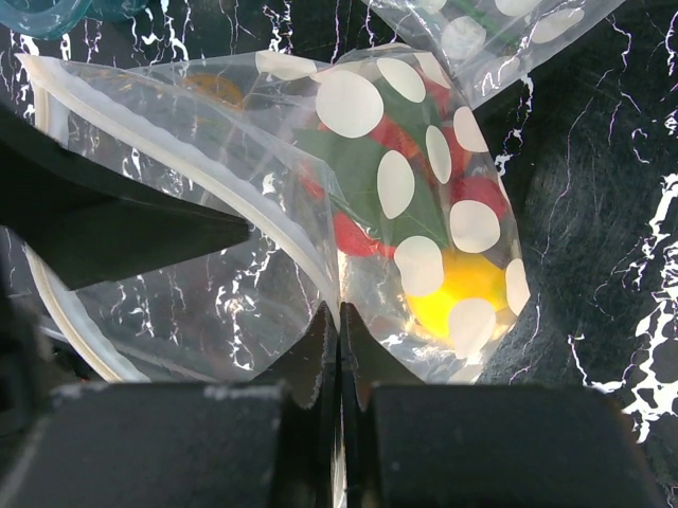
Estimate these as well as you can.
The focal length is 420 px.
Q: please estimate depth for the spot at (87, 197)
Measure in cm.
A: I'd say 12.7 centimetres.
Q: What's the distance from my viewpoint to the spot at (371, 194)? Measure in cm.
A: It's 16.9 centimetres away.
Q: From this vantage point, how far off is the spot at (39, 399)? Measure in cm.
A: The depth is 11.0 centimetres.
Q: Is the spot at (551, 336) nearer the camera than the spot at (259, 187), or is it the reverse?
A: I'd say the spot at (259, 187).
